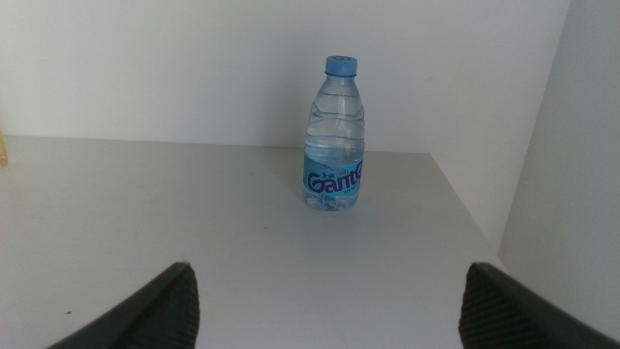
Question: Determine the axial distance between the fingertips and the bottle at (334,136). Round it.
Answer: Looks like 36 cm.

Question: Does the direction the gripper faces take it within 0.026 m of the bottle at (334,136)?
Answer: nope

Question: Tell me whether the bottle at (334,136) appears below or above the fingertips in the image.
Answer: In the image, the bottle at (334,136) is above the fingertips.

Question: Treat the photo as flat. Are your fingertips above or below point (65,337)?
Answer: In the photo, the fingertips are above point (65,337).

